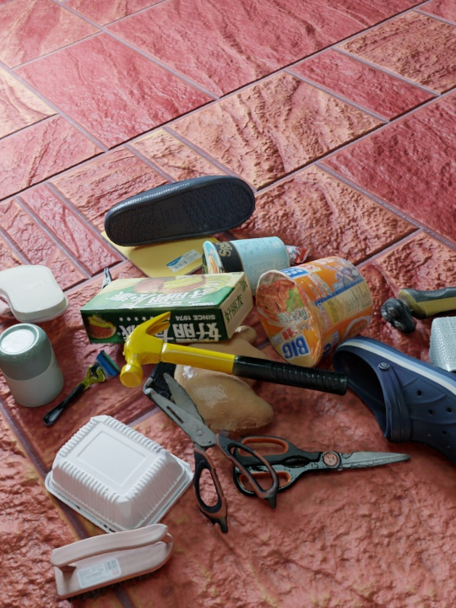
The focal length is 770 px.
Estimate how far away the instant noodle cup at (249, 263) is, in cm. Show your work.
Edge pixels: (205, 268), (290, 262)
True span parallel to the image plane ≈ 13.5 cm
Span in the image = √((290 − 205)² + (268 − 262)²) = 85 px
Distance from the camera = focal length × true span ÷ span in the image = 770 × 13.5 ÷ 85 = 122.3 cm
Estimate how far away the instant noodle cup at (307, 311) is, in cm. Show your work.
Edge pixels: (256, 310), (373, 310)
True span parallel to the image plane ≈ 17.0 cm
Span in the image = 373 − 256 = 117 px
Distance from the camera = focal length × true span ÷ span in the image = 770 × 17.0 ÷ 117 = 111.9 cm
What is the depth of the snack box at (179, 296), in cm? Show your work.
Edge pixels: (81, 308), (251, 310)
True span parallel to the image plane ≈ 25.6 cm
Span in the image = √((251 − 81)² + (310 − 308)²) = 170 px
Distance from the camera = focal length × true span ÷ span in the image = 770 × 25.6 ÷ 170 = 116.0 cm
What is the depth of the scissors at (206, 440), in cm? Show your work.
Edge pixels: (148, 377), (227, 530)
True span parallel to the image plane ≈ 22.1 cm
Span in the image = √((227 − 148)² + (530 − 377)²) = 172 px
Distance from the camera = focal length × true span ÷ span in the image = 770 × 22.1 ÷ 172 = 98.9 cm
